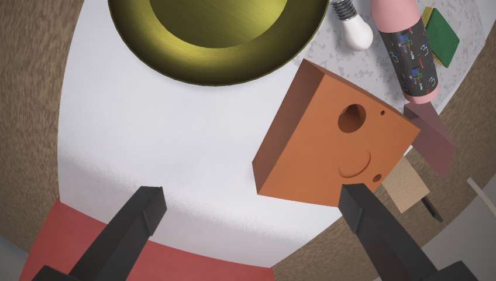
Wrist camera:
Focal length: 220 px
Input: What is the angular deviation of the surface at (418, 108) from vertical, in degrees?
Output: 0 deg
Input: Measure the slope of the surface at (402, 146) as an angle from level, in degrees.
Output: 0 deg
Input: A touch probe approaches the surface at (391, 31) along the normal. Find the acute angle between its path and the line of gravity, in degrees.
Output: 63 deg
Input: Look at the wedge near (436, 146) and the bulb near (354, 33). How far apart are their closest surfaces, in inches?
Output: 6 inches
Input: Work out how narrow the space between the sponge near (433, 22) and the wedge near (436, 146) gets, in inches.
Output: 3 inches
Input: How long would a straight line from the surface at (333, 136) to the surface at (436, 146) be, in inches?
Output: 8 inches
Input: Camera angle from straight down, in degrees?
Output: 34 deg
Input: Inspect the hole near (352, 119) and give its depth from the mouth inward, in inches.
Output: 2 inches
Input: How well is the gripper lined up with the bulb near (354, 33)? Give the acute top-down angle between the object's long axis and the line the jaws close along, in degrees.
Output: 56 deg
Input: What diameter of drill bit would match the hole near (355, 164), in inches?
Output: 2 inches
